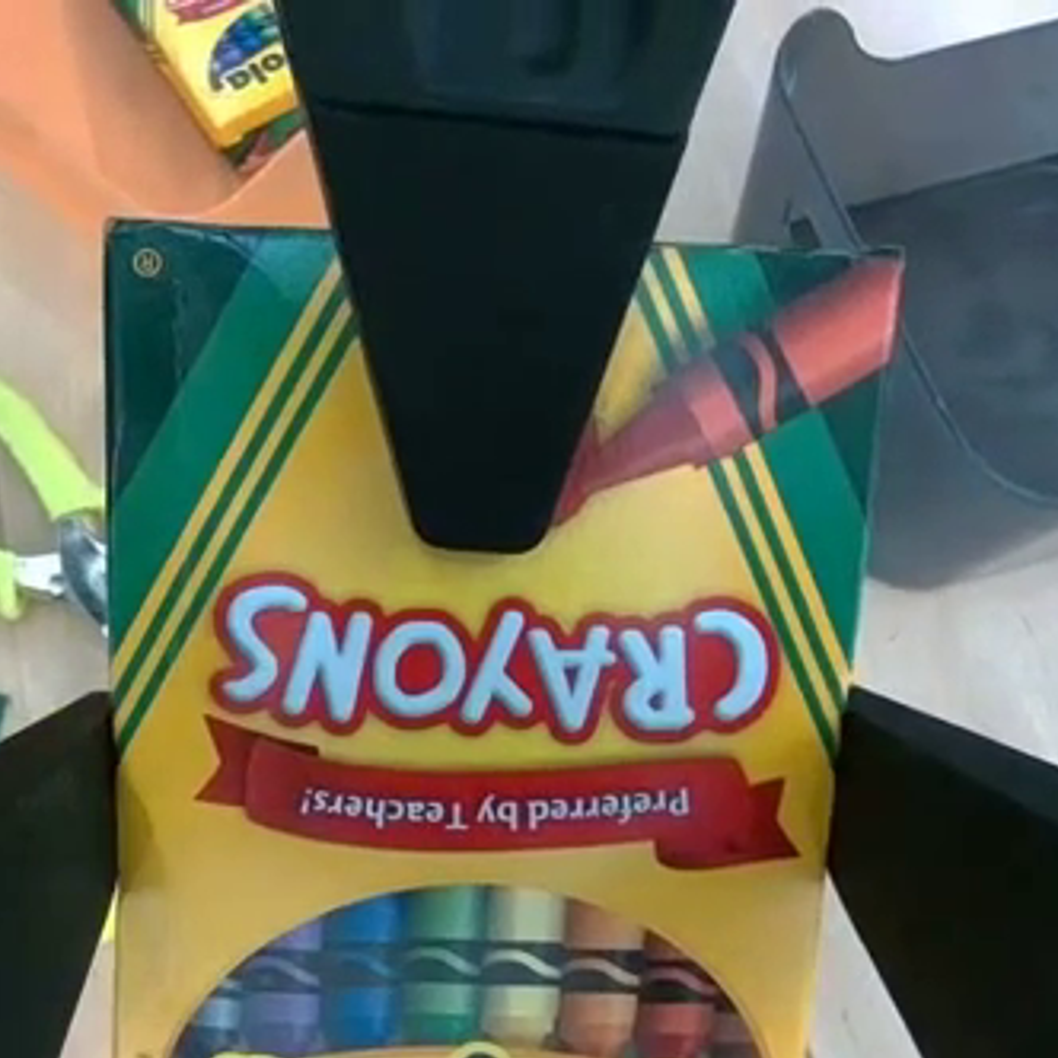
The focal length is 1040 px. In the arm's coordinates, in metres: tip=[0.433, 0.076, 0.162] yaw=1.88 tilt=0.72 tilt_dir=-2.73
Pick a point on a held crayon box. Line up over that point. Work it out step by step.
Held crayon box: at (333, 670)
Spot straight below the gripper: (490, 744)
Gap right in the image: about -0.014 m
Gap up in the image: about 0.002 m
Image right, in the arm's axes = (cos(yaw), sin(yaw)) = (cos(1.88), sin(1.88)) = (-0.304, 0.953)
Image up, in the arm's axes = (-sin(yaw), cos(yaw)) = (-0.953, -0.304)
Move = gap right * image right + gap up * image up = -0.014 * (-0.304, 0.953) + 0.002 * (-0.953, -0.304) = (0.002, -0.014) m
Target = tip + move = (0.433, 0.076) + (0.002, -0.014) = (0.435, 0.062) m
Distance to move = sqrt(0.002^2 + (-0.014)^2) = 0.014 m
Lined up already (within 0.02 m)? 0.014 < 0.02, so yes
